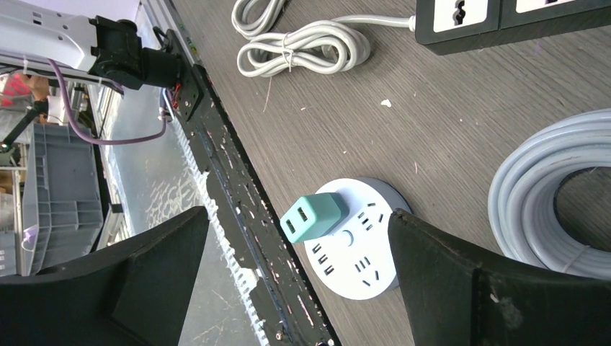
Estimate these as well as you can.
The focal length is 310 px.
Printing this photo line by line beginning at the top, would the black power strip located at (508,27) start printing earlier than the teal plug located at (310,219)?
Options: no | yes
yes
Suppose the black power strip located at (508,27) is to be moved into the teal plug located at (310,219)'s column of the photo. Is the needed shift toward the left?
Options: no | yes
yes
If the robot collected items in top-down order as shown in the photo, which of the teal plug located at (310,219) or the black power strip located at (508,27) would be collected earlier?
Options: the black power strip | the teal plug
the black power strip
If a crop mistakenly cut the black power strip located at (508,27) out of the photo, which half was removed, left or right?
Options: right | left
right
